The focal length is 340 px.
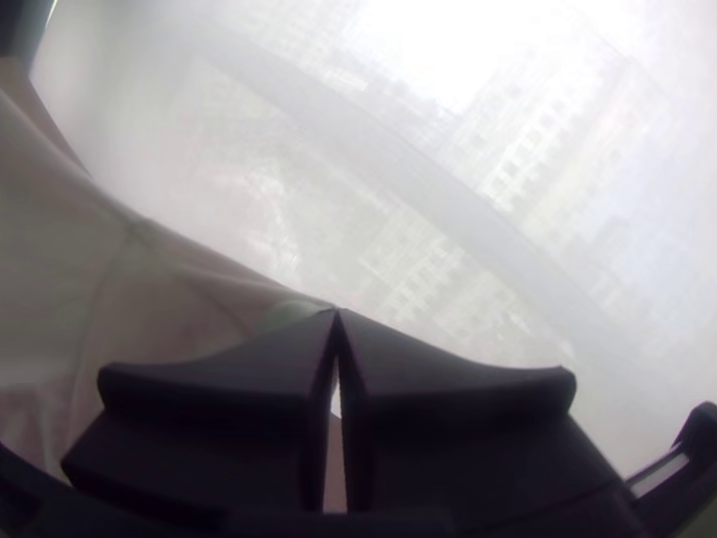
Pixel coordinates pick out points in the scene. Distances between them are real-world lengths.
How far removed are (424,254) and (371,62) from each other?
0.266 metres

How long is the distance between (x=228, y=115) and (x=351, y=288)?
1.055ft

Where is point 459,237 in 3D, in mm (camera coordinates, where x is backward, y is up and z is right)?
(-434, 39, 132)

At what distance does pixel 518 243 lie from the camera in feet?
1.346

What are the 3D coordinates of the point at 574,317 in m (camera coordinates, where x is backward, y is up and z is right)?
(-0.403, -0.075, 0.297)

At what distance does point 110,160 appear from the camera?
53.1 centimetres

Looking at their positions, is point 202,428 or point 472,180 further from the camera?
point 472,180

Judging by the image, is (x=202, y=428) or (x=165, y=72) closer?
(x=202, y=428)

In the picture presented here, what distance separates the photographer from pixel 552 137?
35.3 centimetres

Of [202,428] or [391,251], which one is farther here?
[391,251]

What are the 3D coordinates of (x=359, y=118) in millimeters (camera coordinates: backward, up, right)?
(-421, 198, 3)

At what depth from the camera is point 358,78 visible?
40.1cm

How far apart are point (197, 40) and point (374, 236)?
43.2 centimetres

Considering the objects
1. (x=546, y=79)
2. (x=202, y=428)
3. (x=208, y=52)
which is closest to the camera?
(x=202, y=428)

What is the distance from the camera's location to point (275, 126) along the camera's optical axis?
0.450 meters

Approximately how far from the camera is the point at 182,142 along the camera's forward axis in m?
0.485

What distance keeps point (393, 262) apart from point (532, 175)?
0.217m

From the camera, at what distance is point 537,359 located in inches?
17.09

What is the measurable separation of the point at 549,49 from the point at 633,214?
0.779ft

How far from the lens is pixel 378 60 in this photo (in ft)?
1.261

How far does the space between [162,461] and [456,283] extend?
444 millimetres

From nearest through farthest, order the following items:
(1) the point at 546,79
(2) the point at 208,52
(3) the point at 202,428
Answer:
(3) the point at 202,428 < (1) the point at 546,79 < (2) the point at 208,52

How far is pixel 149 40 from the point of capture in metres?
0.431
